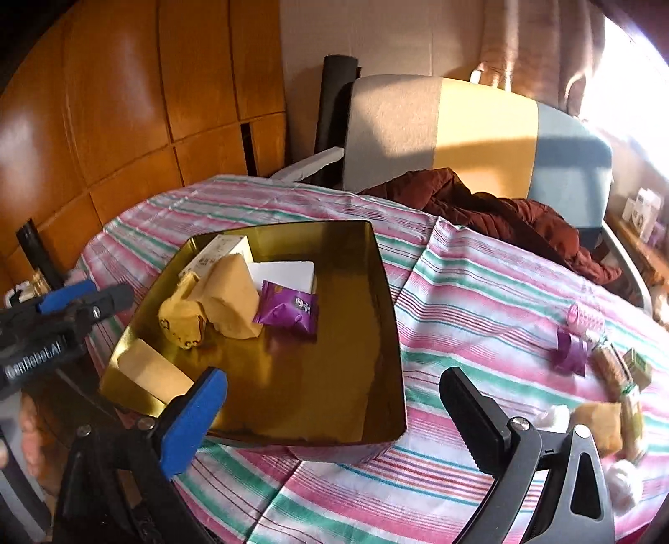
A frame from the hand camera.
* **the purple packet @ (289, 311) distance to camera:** 10.0 inches
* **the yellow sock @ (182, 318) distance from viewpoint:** 9.2 inches
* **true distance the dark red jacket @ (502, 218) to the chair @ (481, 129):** 19.0 inches
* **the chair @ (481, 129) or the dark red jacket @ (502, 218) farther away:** the chair
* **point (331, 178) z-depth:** 42.2 inches
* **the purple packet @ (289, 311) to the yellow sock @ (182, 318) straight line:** 4.5 inches
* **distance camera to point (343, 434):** 7.5 inches
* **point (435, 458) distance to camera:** 6.4 inches
